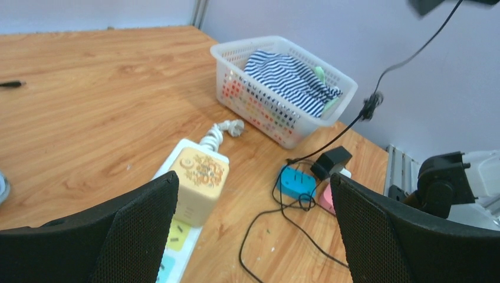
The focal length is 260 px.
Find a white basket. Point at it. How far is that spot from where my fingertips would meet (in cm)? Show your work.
Where the fingertips would meet: pixel (253, 175), depth ~ 14.9 cm
White basket: pixel (285, 123), depth ~ 46.0 cm
Forward = object depth - fingertip depth = 46.0 - 14.9 = 31.1 cm
Right of the fingertips ~ 5.7 cm
Down from the fingertips ~ -5.6 cm
Straight-line distance = sqrt(forward**2 + right**2 + down**2) = sqrt(31.1**2 + 5.7**2 + (-5.6)**2) = 32.1 cm
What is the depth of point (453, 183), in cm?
38.3
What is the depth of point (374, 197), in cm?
10.1
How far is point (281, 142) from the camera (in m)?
0.496
